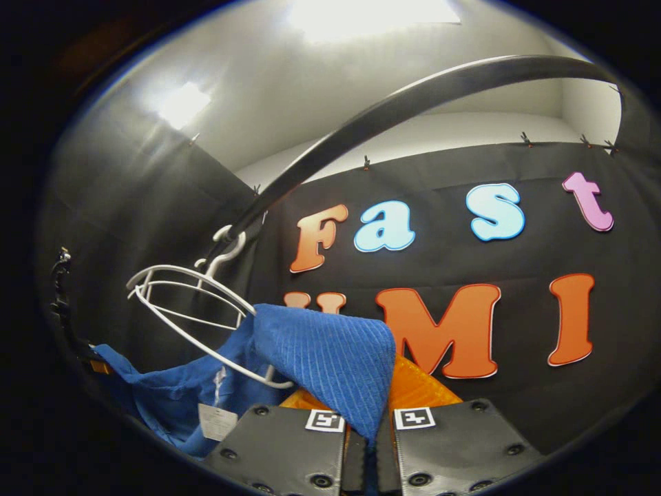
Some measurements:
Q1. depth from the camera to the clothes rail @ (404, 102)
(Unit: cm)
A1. 9.2 centimetres

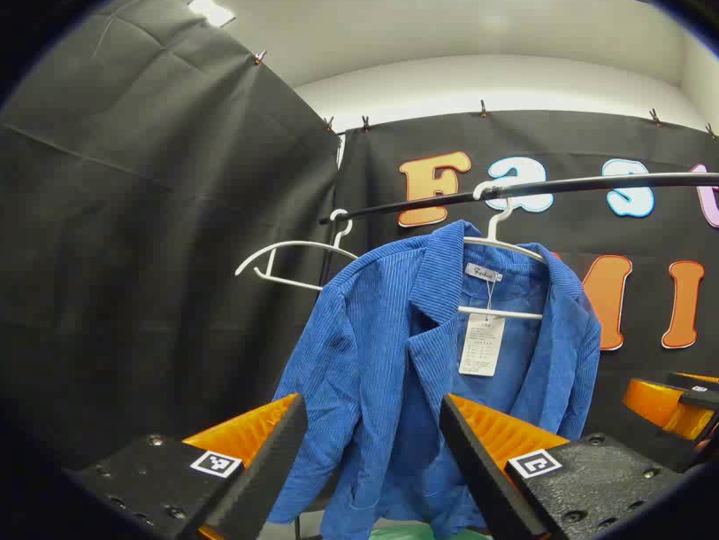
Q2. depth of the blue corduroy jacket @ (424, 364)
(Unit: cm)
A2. 25.3 centimetres

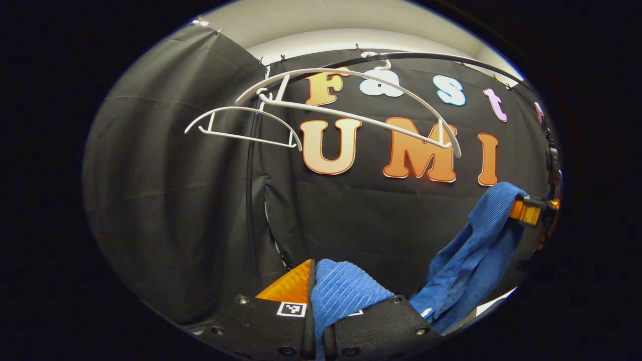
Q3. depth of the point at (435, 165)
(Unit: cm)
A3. 56.7 centimetres

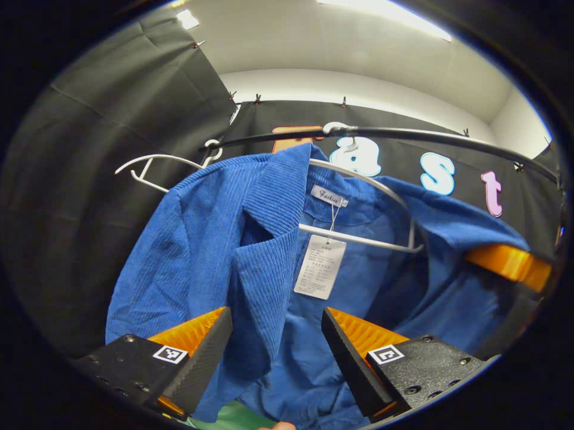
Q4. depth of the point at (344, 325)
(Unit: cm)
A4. 10.9 centimetres

